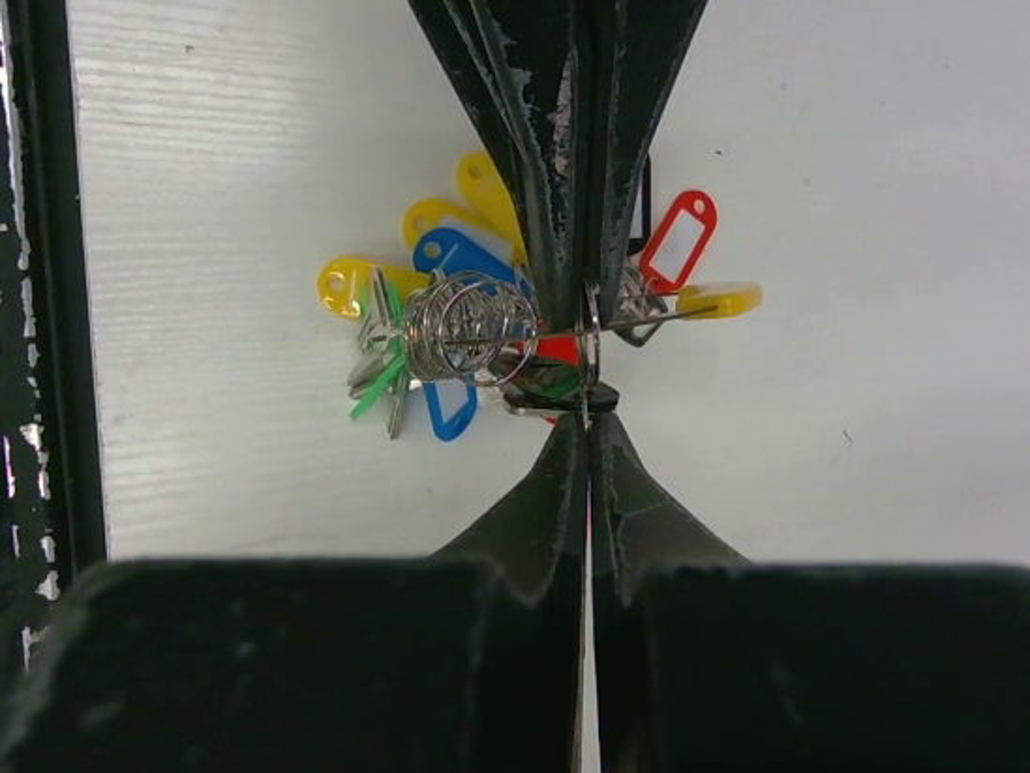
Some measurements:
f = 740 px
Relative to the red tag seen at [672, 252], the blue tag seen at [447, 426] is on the left in the image.
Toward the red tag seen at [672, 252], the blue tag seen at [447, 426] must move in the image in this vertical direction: up.
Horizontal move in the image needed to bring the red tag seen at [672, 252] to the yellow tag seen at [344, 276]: left.
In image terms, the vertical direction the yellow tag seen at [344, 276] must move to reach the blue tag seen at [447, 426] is down.
